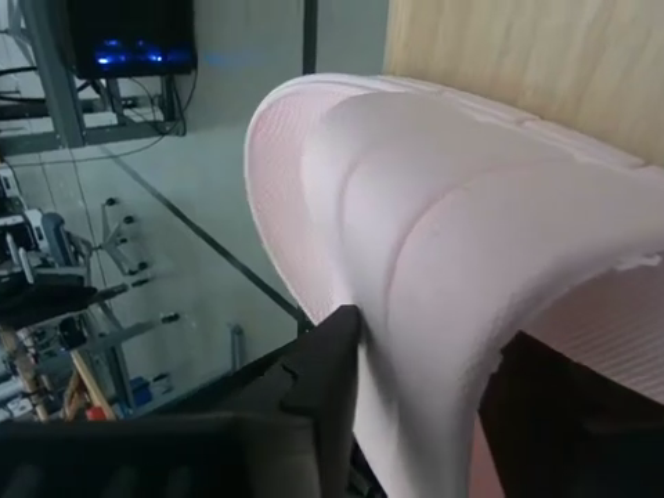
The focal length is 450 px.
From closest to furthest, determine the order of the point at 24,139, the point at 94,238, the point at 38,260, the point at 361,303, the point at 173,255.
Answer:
the point at 361,303, the point at 24,139, the point at 173,255, the point at 38,260, the point at 94,238

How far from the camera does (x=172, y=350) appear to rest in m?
3.913

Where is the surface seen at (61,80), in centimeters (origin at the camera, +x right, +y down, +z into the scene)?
(-114.3, -71.5, 202.4)

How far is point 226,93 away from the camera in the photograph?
6.581 feet

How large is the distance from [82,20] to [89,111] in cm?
70.0

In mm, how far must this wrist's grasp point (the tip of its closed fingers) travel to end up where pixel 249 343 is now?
2652

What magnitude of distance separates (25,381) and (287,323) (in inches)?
74.22

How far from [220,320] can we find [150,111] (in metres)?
1.271

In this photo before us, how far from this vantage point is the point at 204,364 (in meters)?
3.368

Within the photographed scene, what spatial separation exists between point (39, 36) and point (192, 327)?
78.58 inches

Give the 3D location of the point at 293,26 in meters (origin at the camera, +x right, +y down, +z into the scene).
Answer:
(-0.125, -0.752, 1.538)

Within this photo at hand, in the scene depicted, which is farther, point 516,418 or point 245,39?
point 245,39

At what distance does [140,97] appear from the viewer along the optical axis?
8.015ft

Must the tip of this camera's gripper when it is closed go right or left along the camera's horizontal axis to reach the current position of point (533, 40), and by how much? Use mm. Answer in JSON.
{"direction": "right", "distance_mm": 29}

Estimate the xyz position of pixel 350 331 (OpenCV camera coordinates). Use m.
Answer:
(0.004, 0.017, 0.091)

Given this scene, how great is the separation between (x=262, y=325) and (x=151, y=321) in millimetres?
1534

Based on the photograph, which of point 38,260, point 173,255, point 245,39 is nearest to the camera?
point 245,39

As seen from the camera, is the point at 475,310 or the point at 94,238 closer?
the point at 475,310

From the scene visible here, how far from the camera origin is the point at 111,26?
6.103 ft

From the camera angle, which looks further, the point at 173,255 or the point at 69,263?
the point at 69,263

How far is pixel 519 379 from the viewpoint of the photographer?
0.240 feet

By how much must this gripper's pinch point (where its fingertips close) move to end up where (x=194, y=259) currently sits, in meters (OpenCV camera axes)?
(-0.867, 0.045, 2.775)

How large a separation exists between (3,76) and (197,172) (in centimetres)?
96.6

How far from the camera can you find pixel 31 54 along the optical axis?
2016 millimetres

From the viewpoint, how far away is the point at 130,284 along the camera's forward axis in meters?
3.752

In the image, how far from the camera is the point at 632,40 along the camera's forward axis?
9.1 centimetres

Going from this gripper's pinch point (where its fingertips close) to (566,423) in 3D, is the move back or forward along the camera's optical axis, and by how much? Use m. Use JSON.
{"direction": "back", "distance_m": 0.049}
